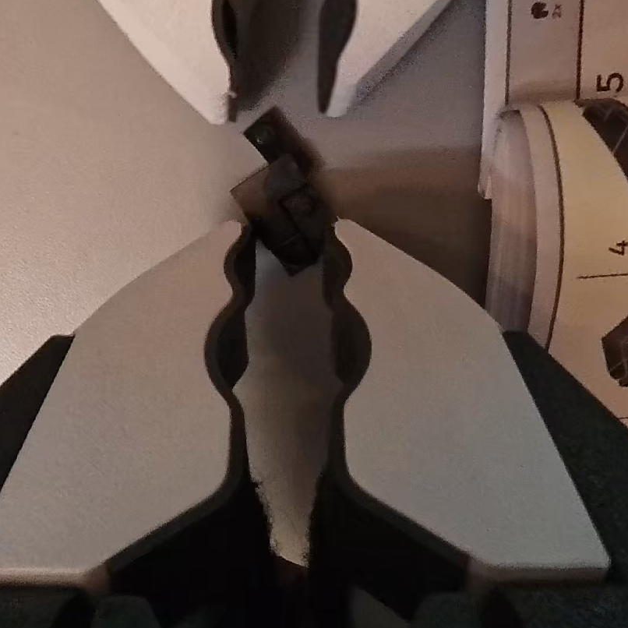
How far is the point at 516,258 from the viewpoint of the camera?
135mm

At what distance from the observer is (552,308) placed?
0.425 feet

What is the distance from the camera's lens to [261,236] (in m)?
0.142

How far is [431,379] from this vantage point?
3.48 inches

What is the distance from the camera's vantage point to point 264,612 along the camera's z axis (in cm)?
16.8

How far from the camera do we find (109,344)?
0.305ft

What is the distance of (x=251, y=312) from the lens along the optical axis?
150 millimetres

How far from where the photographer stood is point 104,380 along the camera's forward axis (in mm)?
87

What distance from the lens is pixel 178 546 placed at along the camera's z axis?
0.069 meters
